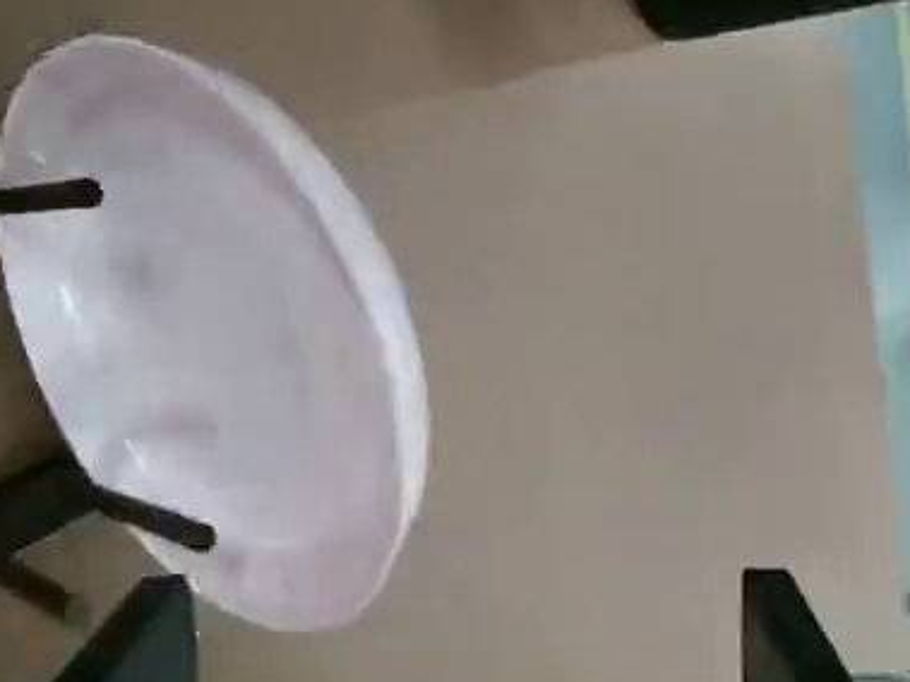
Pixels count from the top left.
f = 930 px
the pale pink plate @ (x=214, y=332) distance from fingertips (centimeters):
16.6
